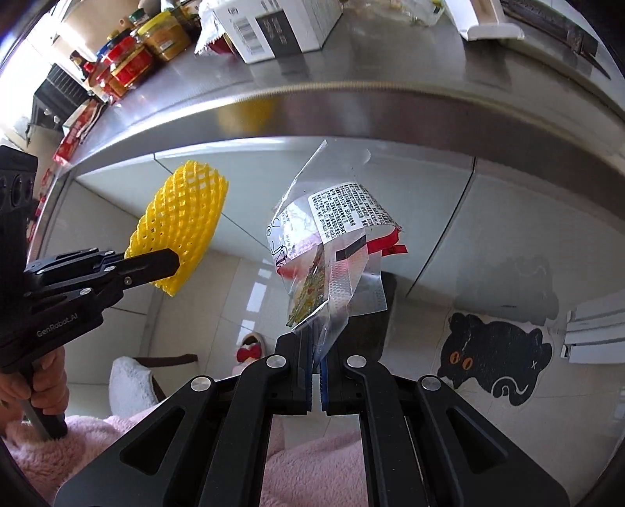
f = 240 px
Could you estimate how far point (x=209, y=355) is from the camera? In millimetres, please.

Around 955 millimetres.

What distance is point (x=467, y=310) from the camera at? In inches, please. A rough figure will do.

27 inches.

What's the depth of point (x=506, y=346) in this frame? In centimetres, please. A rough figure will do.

62 centimetres, roughly.

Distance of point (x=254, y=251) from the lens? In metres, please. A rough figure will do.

Roughly 0.75 metres.

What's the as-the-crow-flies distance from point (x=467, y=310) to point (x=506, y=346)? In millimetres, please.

About 240 millimetres, straight-line.

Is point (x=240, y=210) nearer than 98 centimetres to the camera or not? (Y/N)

Y

